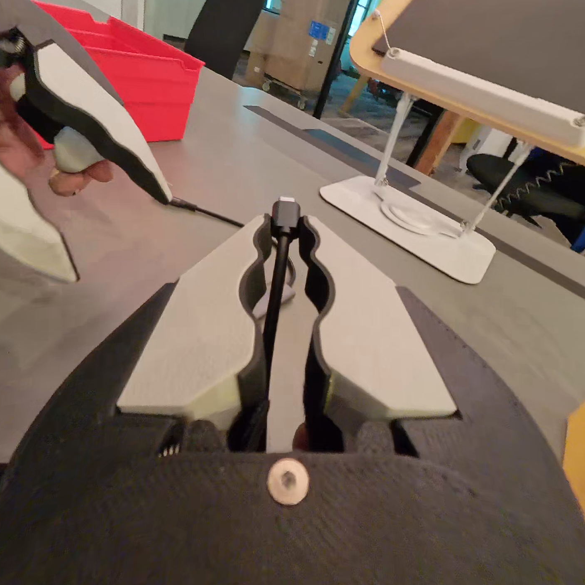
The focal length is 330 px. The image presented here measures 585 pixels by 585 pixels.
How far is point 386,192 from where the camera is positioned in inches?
19.82

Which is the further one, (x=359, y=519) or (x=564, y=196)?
(x=564, y=196)

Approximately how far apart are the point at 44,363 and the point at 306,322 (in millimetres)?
163

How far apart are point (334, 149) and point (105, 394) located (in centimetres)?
62.9

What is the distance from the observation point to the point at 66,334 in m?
0.194

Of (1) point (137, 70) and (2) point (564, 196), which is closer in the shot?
(1) point (137, 70)

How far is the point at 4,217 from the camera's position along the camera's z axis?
125 mm

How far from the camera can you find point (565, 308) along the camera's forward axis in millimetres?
402

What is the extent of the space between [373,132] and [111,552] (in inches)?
174.64

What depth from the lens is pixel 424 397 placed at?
0.070 metres

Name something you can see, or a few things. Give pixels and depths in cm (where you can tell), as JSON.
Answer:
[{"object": "tilted wooden board", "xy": [534, 26], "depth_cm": 32.0}, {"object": "silver-tipped plug", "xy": [286, 209], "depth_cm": 14.0}, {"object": "black USB-C cable", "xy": [278, 281]}, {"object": "red bin", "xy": [142, 82], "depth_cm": 33.8}]

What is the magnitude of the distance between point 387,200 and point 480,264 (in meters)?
0.149

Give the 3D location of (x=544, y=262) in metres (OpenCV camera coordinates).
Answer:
(0.370, -0.051, 0.494)

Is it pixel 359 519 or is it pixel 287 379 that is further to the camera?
pixel 287 379

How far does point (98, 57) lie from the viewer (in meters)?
0.289

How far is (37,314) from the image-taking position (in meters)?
0.197

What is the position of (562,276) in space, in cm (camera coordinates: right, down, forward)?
(37.7, -2.9, 47.4)

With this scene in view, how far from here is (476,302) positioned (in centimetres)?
35.4
